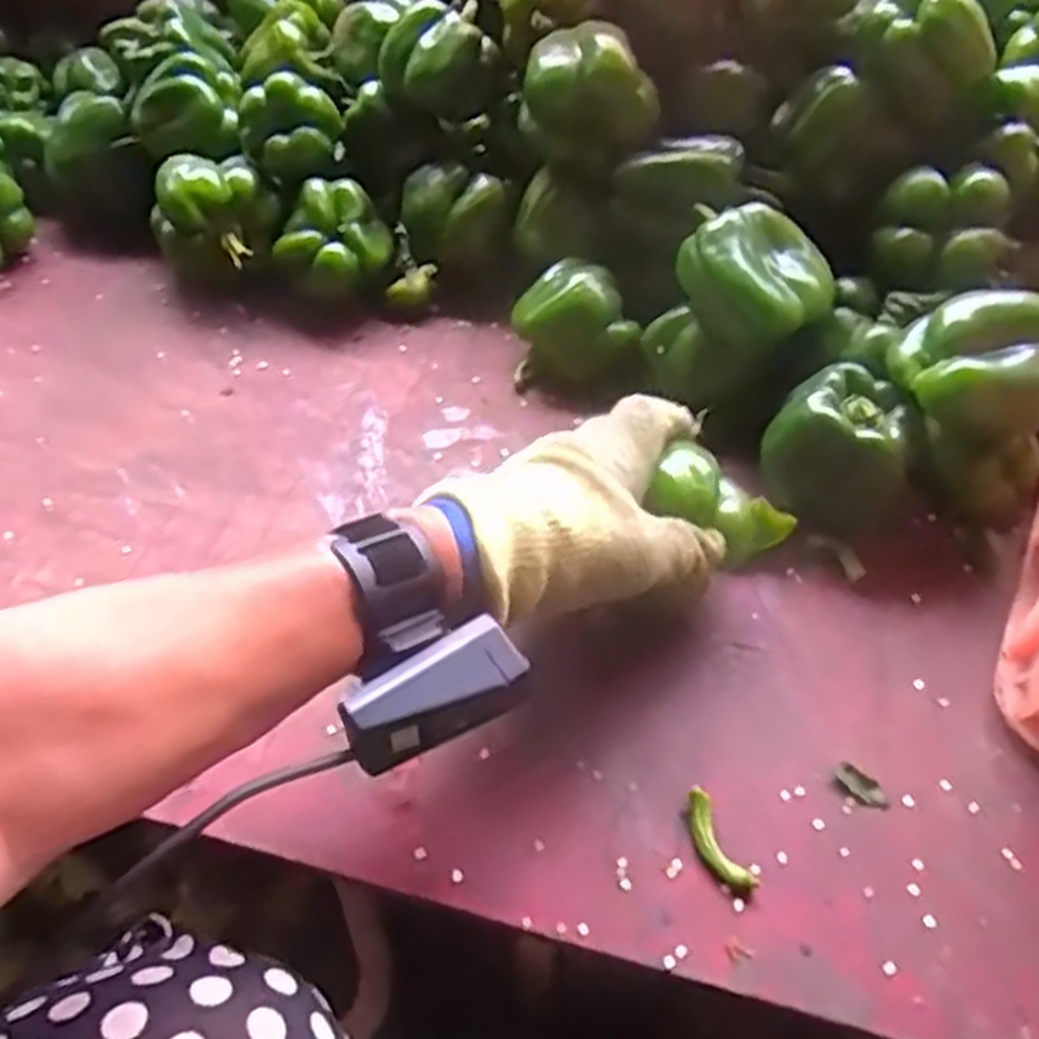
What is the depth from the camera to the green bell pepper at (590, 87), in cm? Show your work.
Opposite edges: (590, 20), (590, 171)
True size parallel to the image plane ≈ 9.8 cm
Apparent size = 171 − 20 = 151 px
Focal length ≈ 950 px
Depth = focal length × true size / apparent size = 950 × 9.8 / 151 = 61.7 cm
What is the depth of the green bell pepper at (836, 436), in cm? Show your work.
Opposite edges: (838, 362), (838, 531)
True size parallel to the image plane ≈ 9.6 cm
Apparent size = 531 − 362 = 169 px
Depth = focal length × true size / apparent size = 950 × 9.6 / 169 = 54.0 cm
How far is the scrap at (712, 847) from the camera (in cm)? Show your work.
Opposite edges: (688, 792), (749, 895)
True size parallel to the image plane ≈ 5.3 cm
Apparent size = √((749 − 688)² + (895 − 792)²) = 120 px
Depth = focal length × true size / apparent size = 950 × 5.3 / 120 = 42.0 cm
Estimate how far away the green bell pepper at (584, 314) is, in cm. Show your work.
Opposite edges: (511, 325), (639, 325)
True size parallel to the image plane ≈ 8.4 cm
Apparent size = 639 − 511 = 128 px
Depth = focal length × true size / apparent size = 950 × 8.4 / 128 = 62.3 cm
